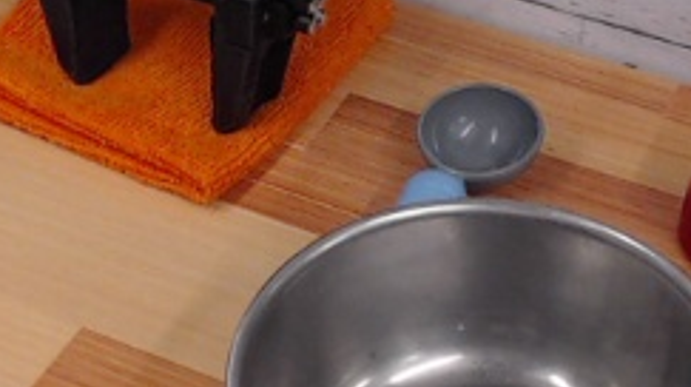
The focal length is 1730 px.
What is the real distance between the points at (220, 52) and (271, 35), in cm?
1.6
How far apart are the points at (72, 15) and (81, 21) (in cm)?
0.4
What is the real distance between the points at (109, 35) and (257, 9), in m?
0.08
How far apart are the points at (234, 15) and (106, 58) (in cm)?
7.2
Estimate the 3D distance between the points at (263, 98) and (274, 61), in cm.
1.2
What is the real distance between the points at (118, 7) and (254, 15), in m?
0.07
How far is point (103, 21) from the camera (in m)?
0.53
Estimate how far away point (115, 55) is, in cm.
54.7
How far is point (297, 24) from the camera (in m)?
0.49
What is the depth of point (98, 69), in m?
0.54
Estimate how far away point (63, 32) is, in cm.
52.6
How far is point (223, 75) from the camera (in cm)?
50.3
